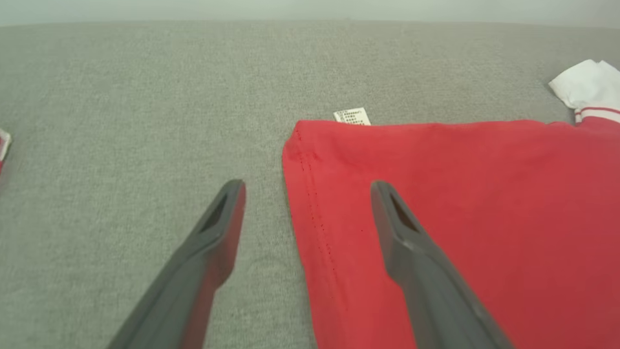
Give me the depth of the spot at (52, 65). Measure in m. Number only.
0.248
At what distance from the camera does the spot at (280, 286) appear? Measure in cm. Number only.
16.8
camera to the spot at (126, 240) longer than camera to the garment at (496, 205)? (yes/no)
no
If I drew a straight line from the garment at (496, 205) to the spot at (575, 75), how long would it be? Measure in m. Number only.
0.190
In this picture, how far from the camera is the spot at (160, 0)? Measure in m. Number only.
0.436
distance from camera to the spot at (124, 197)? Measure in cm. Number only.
18.4
